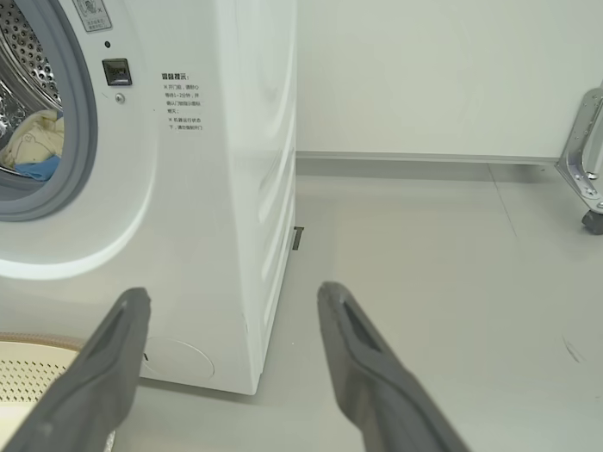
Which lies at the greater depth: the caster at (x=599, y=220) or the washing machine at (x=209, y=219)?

caster

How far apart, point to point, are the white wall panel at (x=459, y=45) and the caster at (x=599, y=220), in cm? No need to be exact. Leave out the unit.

43

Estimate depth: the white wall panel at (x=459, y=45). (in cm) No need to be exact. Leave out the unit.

87

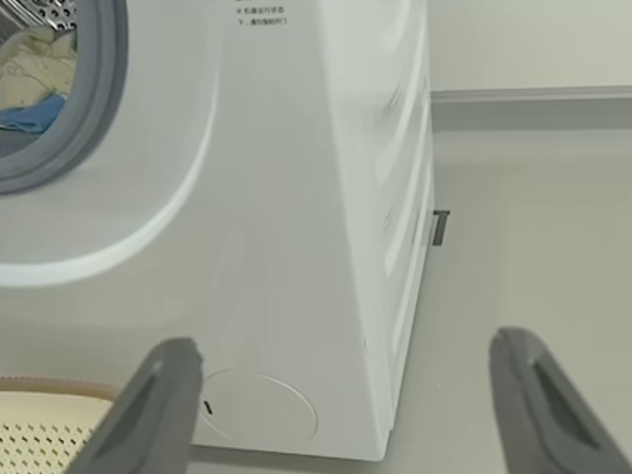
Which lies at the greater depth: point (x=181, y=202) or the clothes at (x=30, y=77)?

clothes at (x=30, y=77)

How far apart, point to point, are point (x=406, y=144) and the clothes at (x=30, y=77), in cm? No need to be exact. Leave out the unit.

32

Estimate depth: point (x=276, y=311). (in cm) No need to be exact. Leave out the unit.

54

